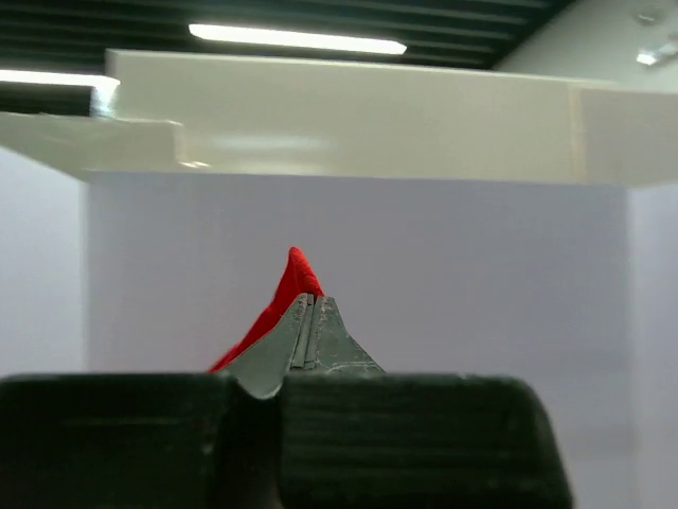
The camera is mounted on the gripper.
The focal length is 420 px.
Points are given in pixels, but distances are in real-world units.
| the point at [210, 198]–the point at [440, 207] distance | 47cm |
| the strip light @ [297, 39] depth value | 323cm |
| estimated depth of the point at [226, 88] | 88cm |
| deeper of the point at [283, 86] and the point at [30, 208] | The point at [283, 86] |
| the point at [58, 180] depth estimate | 69cm |
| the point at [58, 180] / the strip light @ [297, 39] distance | 300cm |
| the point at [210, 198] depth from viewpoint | 81cm |
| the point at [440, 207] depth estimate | 87cm |
